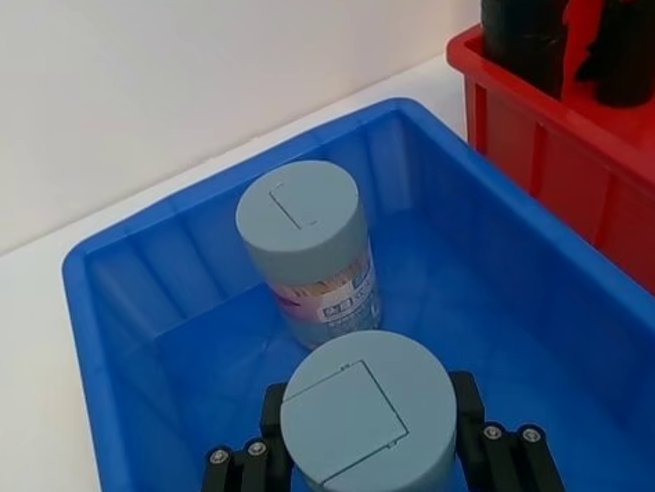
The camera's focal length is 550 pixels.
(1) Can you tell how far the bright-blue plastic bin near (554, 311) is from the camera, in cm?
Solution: 21.4 cm
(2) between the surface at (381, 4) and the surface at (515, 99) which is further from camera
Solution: The surface at (381, 4)
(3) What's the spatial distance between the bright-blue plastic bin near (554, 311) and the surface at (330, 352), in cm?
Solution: 9.7 cm
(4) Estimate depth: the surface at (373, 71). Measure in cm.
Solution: 38.7 cm
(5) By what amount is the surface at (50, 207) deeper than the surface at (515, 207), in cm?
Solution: 13.1 cm
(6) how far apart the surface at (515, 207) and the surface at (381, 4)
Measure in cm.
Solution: 21.5 cm
